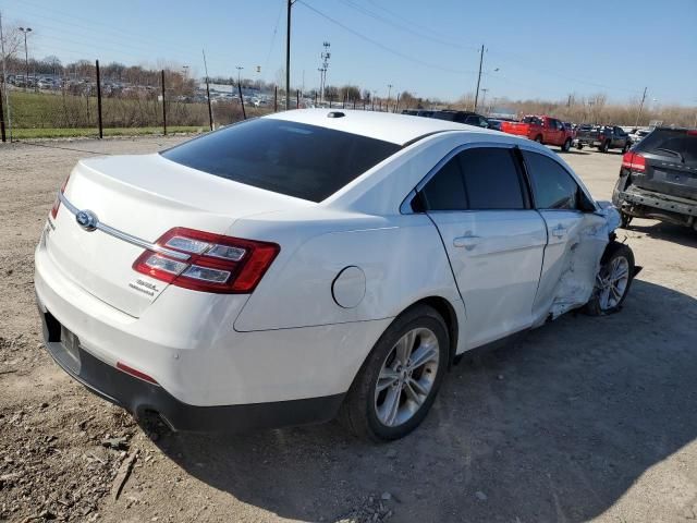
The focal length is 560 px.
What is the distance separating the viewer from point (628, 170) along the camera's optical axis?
8945 millimetres

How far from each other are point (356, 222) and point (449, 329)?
3.53 ft

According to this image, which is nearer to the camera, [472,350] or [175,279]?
[175,279]

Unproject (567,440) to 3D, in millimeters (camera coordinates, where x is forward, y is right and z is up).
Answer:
(3217, 1250, -1021)

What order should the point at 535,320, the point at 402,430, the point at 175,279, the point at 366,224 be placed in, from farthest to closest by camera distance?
the point at 535,320, the point at 402,430, the point at 366,224, the point at 175,279

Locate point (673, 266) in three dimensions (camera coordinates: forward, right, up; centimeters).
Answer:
(742, 427, -6)

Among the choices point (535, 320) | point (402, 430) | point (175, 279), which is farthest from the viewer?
point (535, 320)

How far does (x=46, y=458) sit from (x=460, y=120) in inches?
951

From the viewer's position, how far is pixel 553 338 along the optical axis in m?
4.72

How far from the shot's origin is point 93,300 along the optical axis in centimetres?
240

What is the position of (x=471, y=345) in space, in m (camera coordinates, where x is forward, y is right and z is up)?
(3.43, 0.74, -0.51)

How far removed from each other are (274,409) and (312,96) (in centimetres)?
4705

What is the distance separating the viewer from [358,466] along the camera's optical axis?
281 cm

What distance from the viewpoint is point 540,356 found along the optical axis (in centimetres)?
433

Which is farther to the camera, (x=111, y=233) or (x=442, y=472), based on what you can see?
(x=442, y=472)

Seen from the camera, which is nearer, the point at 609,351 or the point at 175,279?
the point at 175,279

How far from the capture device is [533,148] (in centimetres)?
400

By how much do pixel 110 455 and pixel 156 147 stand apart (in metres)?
14.4

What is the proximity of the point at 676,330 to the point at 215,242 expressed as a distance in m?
4.62

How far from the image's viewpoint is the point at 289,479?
2668 mm

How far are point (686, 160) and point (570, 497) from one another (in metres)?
7.24

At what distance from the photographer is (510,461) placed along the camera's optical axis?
2969 mm

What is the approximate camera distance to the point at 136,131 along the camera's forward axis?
832 inches
